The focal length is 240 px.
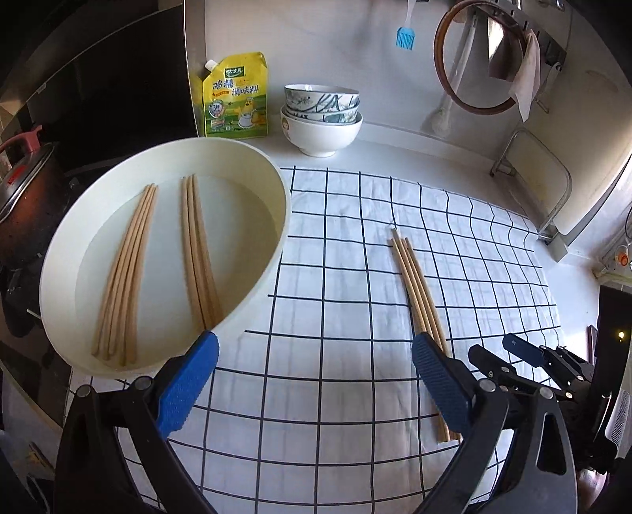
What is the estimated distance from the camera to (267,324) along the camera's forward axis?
21.4 centimetres

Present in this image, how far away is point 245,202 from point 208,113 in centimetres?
26.6

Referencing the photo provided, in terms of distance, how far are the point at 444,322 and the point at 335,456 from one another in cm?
17.4

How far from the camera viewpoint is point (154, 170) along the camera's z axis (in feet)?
0.85

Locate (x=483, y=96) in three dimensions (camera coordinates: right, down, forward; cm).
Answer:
(34.2, -34.3, 31.1)

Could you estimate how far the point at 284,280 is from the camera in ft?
0.80

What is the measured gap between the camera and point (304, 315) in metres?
0.22

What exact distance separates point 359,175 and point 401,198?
2.74 inches

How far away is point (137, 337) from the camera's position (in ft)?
0.54

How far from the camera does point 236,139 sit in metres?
0.40

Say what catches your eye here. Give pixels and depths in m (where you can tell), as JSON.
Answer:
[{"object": "white basin", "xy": [273, 253]}, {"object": "cloth", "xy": [385, 298], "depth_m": 0.240}, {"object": "yellow seasoning pouch", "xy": [236, 97], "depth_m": 0.351}, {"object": "dark grid", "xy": [348, 277], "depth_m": 0.251}]

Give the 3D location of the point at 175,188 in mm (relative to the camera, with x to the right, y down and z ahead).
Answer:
(-188, -102, 273)

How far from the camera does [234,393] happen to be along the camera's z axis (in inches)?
6.91

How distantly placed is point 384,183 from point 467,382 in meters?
0.31

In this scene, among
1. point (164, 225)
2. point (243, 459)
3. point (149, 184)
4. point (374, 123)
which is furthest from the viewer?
point (374, 123)

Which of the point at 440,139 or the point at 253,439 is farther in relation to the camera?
the point at 440,139

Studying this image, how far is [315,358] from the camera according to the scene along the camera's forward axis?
0.659 ft

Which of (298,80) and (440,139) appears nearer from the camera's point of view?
(298,80)
